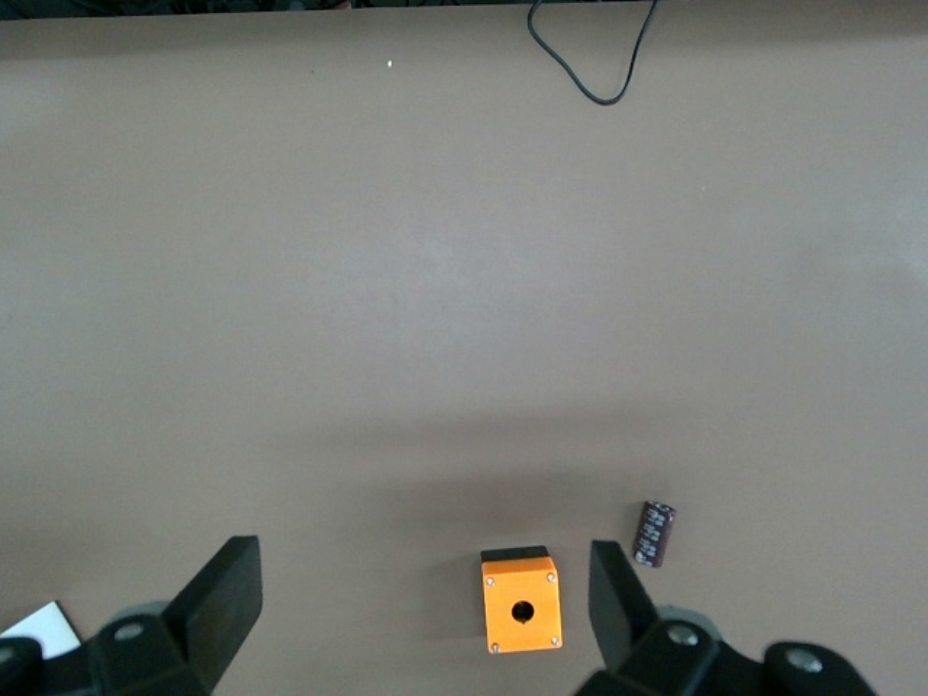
* **the orange box real width:** 3 inches.
* **estimated depth of the orange box:** 21 inches.
